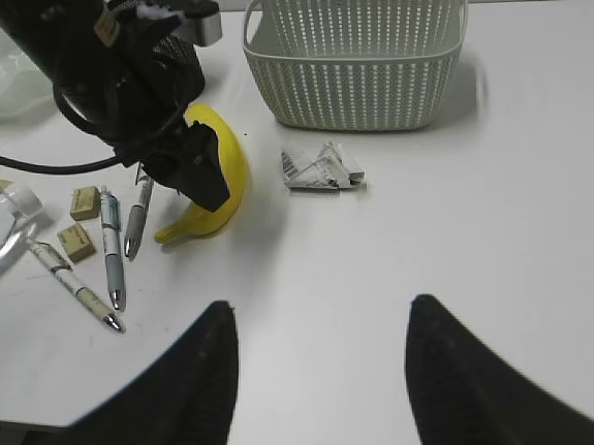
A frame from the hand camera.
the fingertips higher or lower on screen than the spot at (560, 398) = Higher.
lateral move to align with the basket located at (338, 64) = 2.0 cm right.
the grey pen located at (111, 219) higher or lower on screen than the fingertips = Higher.
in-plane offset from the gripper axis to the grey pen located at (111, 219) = 18.5 cm left / 10.9 cm down.
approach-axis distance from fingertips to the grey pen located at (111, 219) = 32.6 cm.
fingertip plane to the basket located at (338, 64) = 36.0 cm.
